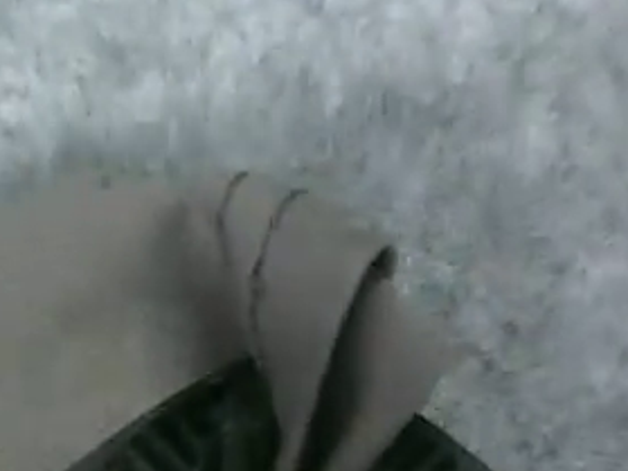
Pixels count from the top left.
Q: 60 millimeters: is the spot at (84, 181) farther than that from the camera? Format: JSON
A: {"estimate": true}
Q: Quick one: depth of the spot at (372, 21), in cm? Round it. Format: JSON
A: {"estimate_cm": 14}
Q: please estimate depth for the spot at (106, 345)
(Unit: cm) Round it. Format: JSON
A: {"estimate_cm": 13}
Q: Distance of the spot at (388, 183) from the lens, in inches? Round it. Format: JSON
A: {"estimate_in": 6}
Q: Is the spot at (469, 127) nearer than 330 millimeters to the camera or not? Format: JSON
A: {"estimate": true}
